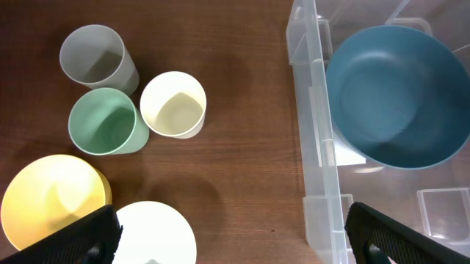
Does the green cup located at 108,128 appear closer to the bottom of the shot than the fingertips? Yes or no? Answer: No.
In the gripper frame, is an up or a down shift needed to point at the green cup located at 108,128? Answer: To aim directly at the green cup located at 108,128, the end effector must shift, in its own frame, down.
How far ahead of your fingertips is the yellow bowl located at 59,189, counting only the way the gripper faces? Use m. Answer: The yellow bowl located at 59,189 is 0.19 metres ahead.
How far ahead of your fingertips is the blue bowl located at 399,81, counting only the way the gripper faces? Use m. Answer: The blue bowl located at 399,81 is 0.31 metres ahead.
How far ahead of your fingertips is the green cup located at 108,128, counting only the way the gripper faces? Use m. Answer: The green cup located at 108,128 is 0.23 metres ahead.
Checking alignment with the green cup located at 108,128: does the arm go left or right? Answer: Should be left.
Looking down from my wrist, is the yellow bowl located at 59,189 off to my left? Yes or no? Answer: Yes.
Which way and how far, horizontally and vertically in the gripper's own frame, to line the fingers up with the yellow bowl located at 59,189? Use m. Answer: It's 0.24 metres to the left and 0.14 metres down in the gripper's frame.
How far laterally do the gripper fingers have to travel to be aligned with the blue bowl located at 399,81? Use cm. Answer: Looks like 26 centimetres to the right.
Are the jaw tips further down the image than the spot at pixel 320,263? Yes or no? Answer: No.
